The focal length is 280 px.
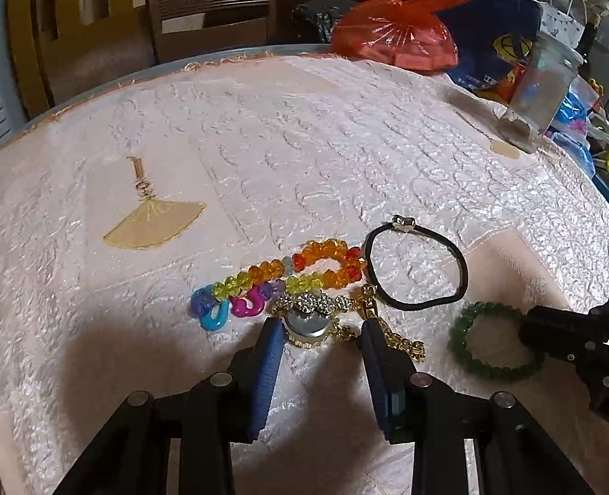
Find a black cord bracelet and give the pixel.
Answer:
(416, 262)

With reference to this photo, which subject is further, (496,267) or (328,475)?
(496,267)

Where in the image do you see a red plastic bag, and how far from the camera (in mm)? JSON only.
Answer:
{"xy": [398, 32], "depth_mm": 359}

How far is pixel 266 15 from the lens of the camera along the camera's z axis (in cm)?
64.6

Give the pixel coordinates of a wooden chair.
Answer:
[213,8]

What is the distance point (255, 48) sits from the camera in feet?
1.387

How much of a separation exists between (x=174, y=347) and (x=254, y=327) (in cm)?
4.0

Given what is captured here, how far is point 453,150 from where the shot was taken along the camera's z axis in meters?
0.250

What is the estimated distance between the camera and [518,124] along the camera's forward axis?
0.952 ft

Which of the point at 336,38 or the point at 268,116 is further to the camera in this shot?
the point at 336,38

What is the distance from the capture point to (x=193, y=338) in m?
0.122

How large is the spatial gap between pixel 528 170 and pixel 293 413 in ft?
1.167

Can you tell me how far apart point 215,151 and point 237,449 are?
0.659ft

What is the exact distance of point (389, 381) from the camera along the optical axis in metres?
0.076

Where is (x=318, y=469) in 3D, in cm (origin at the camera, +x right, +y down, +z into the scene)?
(0.4, 9.1, 9.0)

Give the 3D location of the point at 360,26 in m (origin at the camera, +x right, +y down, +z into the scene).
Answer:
(0.088, -0.380, 0.370)

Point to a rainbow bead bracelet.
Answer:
[306, 267]

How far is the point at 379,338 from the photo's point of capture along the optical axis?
4.04 inches

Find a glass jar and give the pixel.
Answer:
(541, 87)

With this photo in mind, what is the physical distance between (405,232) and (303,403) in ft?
0.391

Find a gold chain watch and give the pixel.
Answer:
(308, 327)

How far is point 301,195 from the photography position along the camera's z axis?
0.185 m

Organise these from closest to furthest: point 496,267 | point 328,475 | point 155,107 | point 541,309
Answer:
point 328,475
point 541,309
point 496,267
point 155,107
